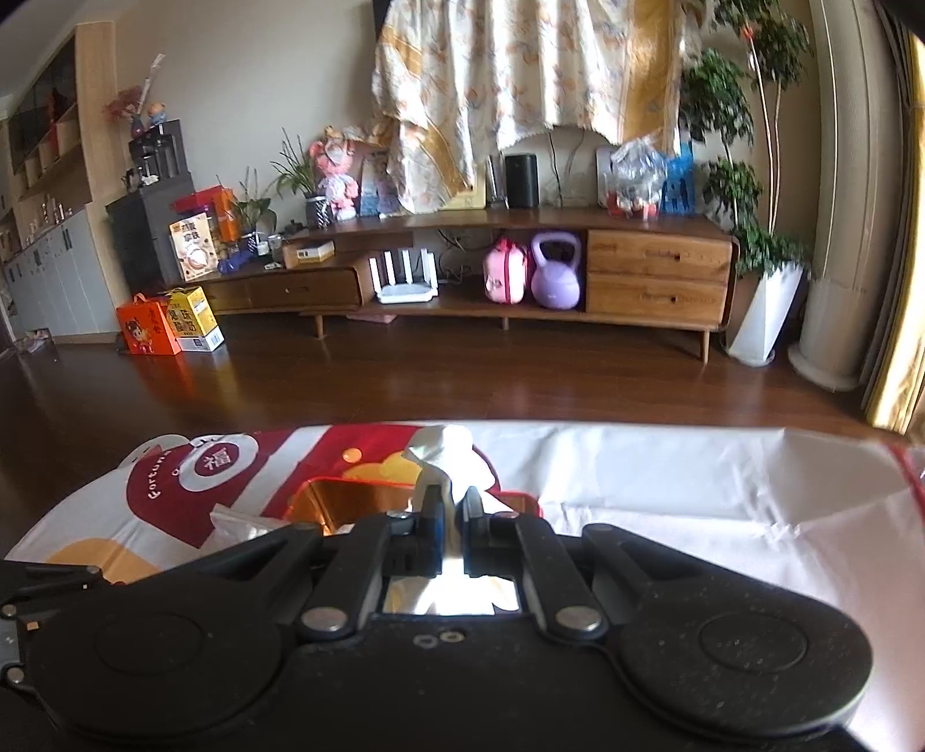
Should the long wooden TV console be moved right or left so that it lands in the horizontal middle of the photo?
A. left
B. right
A
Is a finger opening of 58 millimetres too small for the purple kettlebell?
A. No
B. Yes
B
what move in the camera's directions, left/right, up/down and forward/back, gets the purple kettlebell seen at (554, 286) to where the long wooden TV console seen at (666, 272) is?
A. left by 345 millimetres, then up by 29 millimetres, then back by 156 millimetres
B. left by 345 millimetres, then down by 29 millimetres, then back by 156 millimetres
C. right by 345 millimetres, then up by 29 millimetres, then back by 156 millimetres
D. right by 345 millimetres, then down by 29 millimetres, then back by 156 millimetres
C
